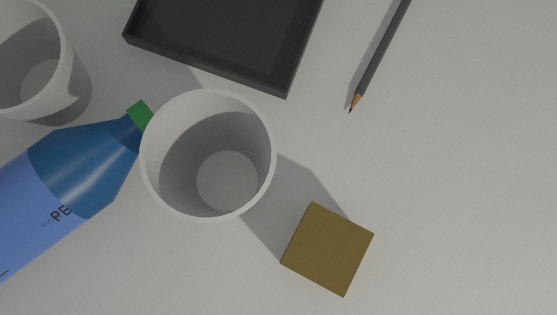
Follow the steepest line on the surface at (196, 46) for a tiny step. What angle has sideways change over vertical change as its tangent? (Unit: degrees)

~90 deg

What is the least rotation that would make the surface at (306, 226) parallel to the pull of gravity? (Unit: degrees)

~90 deg

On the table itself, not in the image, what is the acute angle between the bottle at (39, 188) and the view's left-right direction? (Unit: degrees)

~38 deg

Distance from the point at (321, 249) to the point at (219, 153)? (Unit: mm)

~111 millimeters

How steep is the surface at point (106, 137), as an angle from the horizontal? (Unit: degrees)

~26 deg

